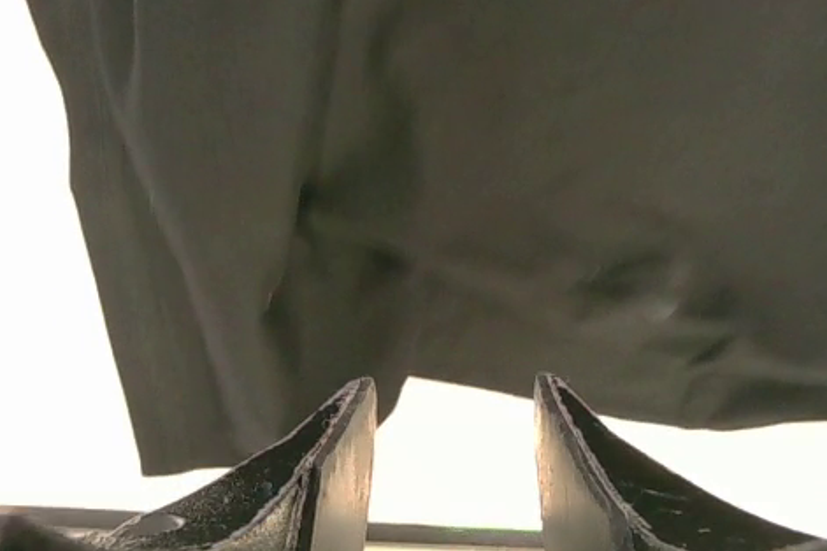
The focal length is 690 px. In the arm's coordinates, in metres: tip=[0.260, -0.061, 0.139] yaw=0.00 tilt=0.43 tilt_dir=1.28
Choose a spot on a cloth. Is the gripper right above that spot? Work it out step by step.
Cloth: at (662, 146)
Going straight down, the gripper lands at: (411, 205)
Offset right in the image: about 0.097 m
Offset up in the image: about 0.020 m
Image right, in the arm's axes = (cos(yaw), sin(yaw)) = (cos(0.00), sin(0.00)) = (1.000, 0.000)
Image up, in the arm's axes = (-sin(yaw), cos(yaw)) = (0.000, 1.000)
Move = offset right * image right + offset up * image up = 0.097 * (1.000, 0.000) + 0.020 * (0.000, 1.000) = (0.097, 0.020) m
Target = tip + move = (0.260, -0.061) + (0.097, 0.020) = (0.357, -0.041) m
Length of the move = sqrt(0.097^2 + 0.020^2) = 0.099 m
Lined up (within 0.02 m)? 0.099 >= 0.02, so no
